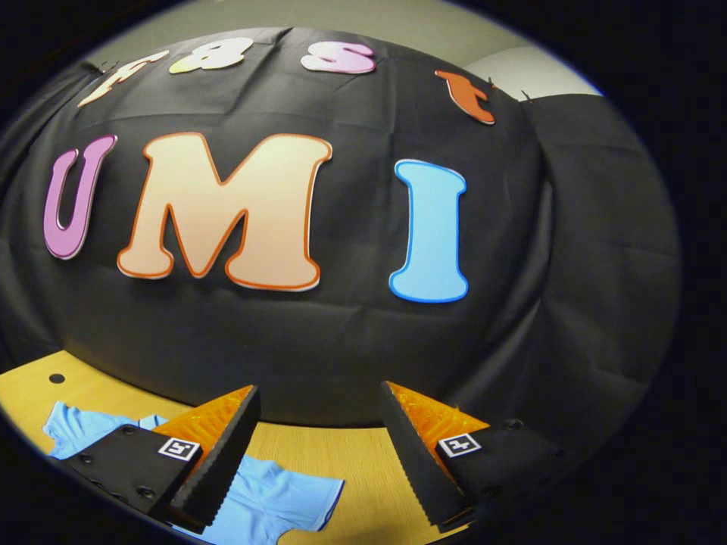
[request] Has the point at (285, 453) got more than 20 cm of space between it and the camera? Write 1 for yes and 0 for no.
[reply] 1
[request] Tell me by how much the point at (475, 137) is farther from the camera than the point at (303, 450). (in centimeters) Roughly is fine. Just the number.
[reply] 16
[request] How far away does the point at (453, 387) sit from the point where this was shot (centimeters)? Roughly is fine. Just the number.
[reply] 49
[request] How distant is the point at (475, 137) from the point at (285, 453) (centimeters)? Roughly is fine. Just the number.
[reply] 92
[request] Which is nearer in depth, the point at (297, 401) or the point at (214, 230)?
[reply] point at (214, 230)
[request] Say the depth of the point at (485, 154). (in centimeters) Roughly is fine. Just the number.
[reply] 50
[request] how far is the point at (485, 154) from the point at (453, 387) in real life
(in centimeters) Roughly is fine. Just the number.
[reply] 66
